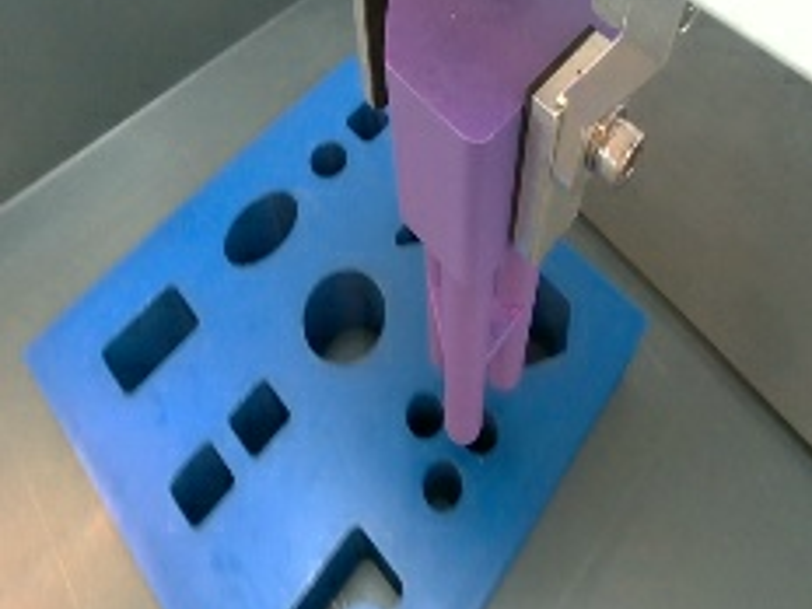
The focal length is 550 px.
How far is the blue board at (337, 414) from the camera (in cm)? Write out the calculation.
Real span ~ 22.7 cm
Edges: (155, 232), (499, 576)
Span in the image = sqrt((499 - 155)**2 + (576 - 232)**2) = 486 px
Distance from the camera = focal length * real span / span in the image = 550 * 22.7 / 486 = 25.7 cm
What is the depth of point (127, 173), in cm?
38.7
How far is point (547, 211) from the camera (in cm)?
12.6
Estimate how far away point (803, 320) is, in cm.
29.9
